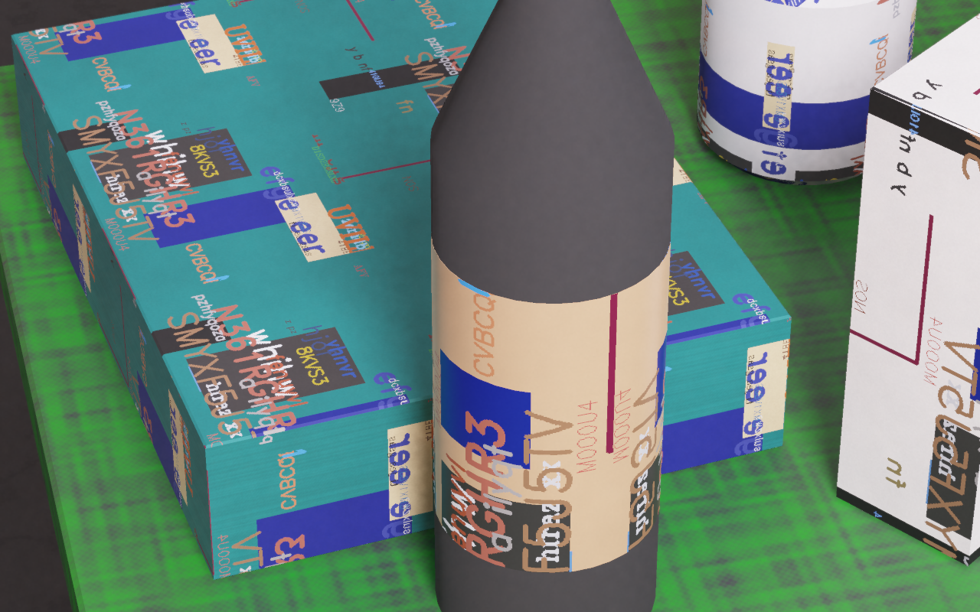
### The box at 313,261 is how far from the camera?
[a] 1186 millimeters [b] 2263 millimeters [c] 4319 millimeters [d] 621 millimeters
[a] 1186 millimeters

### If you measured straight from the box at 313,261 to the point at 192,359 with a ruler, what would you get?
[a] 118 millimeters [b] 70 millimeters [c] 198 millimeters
[b] 70 millimeters

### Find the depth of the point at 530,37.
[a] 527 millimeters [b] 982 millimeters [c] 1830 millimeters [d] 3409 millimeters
[b] 982 millimeters

